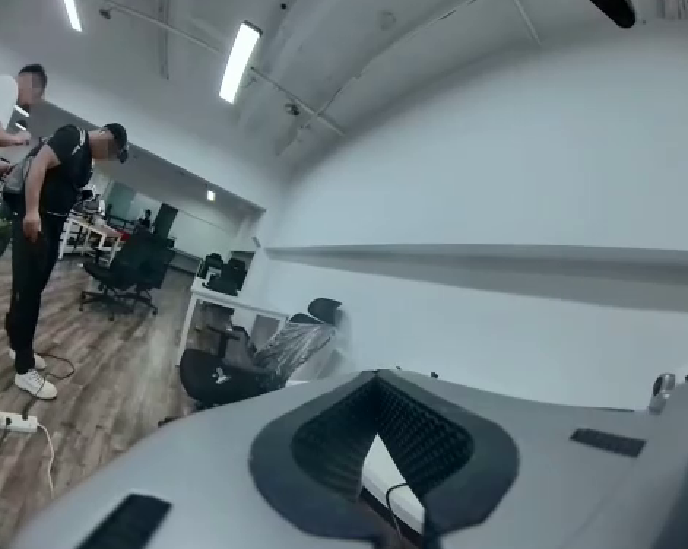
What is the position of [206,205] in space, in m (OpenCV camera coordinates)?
(-3.054, -1.486, 4.424)

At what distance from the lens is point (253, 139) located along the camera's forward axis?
3.308 m

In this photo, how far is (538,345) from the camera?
24.99 inches

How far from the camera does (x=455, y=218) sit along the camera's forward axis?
0.949 m

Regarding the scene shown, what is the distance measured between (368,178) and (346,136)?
48.51 inches

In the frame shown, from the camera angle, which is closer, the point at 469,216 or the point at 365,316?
the point at 469,216

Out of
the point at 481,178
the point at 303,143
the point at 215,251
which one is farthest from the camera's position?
the point at 215,251

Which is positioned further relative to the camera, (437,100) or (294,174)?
(294,174)

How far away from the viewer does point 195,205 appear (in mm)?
4305

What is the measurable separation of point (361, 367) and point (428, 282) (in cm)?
67.5

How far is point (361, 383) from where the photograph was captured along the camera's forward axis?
9.3cm

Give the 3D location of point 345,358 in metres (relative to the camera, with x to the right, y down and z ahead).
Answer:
(0.003, 0.578, 1.472)

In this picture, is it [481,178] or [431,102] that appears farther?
[431,102]

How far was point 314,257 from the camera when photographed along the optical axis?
7.669 feet

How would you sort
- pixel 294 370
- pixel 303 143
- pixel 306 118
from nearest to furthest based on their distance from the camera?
1. pixel 294 370
2. pixel 306 118
3. pixel 303 143

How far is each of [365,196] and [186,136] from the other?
328.8 cm

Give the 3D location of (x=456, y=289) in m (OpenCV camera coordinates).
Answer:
(0.554, 0.080, 1.001)

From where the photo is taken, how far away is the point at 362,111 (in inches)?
85.18

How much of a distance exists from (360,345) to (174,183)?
16.887ft

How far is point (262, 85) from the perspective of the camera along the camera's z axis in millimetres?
2203

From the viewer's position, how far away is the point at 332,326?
4.847 ft

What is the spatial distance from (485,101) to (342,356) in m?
1.951

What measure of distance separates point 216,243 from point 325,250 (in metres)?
3.742
